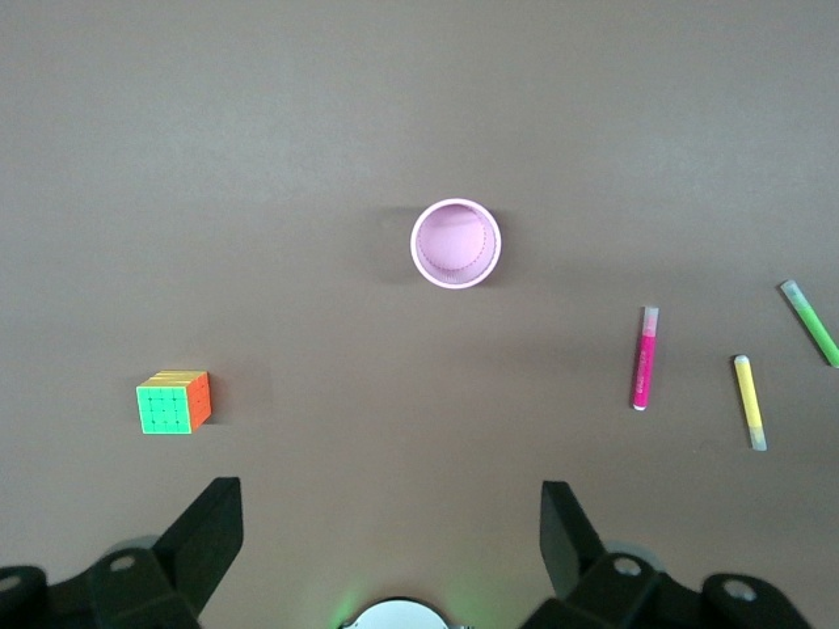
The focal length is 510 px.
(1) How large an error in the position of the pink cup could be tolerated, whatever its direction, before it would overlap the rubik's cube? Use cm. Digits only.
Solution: 29.7
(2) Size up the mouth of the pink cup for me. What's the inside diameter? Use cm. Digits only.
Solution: 8.1
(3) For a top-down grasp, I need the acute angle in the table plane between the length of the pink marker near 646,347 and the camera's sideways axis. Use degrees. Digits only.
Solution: 88
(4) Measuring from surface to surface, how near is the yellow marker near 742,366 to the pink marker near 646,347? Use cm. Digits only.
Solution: 10.2
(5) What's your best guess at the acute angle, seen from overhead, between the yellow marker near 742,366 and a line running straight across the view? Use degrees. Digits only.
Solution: 72
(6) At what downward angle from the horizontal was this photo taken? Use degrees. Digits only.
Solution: 78
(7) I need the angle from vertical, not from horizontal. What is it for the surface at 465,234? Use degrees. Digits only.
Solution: 73
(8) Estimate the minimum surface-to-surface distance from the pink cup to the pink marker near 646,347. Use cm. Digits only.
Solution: 20.8
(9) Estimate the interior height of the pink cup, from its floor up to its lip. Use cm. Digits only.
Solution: 8.8
